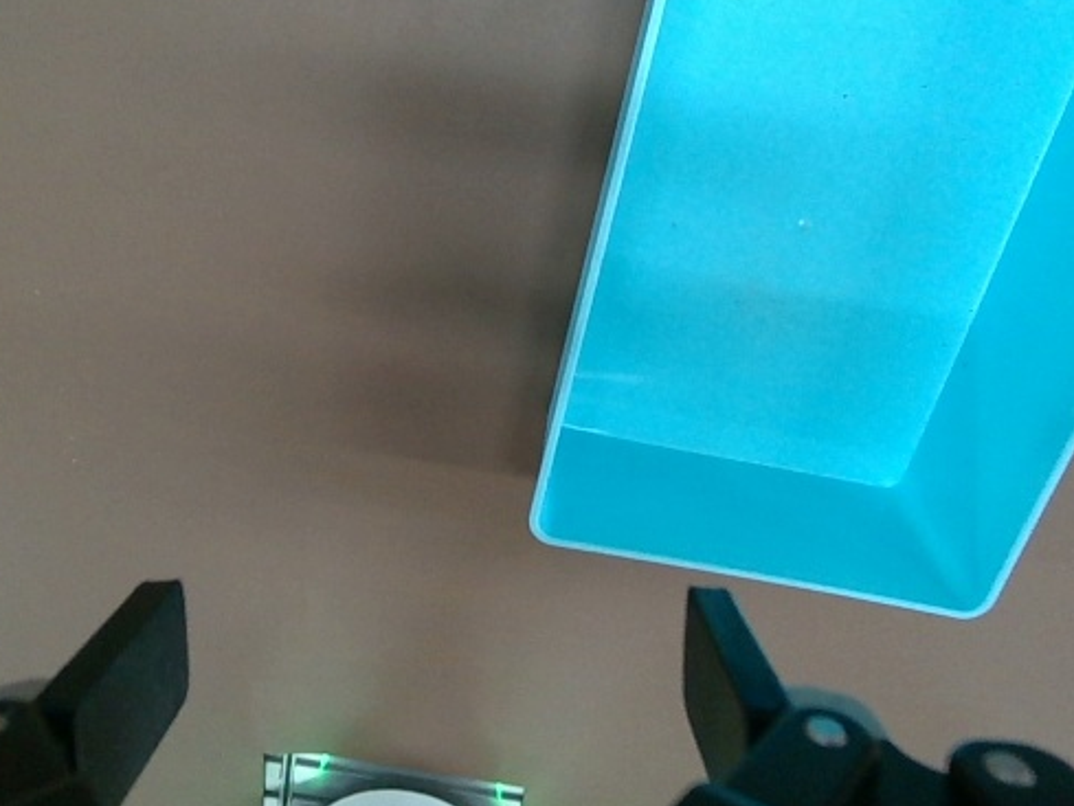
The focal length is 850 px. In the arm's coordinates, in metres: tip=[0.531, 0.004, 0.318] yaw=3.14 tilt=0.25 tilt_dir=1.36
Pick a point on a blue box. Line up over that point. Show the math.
Blue box: at (901, 187)
Spot straight below the gripper: (504, 202)
Offset right in the picture ≈ 0.214 m
Offset up in the picture ≈ 0.009 m
Picture right, in the arm's axes = (cos(yaw), sin(yaw)) = (cos(3.14), sin(3.14)) = (-1.000, 0.002)
Picture up, in the arm's axes = (-sin(yaw), cos(yaw)) = (-0.002, -1.000)
Move = offset right * picture right + offset up * picture up = 0.214 * (-1.000, 0.002) + 0.009 * (-0.002, -1.000) = (-0.214, -0.009) m
Target = tip + move = (0.531, 0.004) + (-0.214, -0.009) = (0.317, -0.005) m
Distance to move = sqrt((-0.214)^2 + (-0.009)^2) = 0.214 m
Lined up already (within 0.02 m)? 0.214 >= 0.02, so no
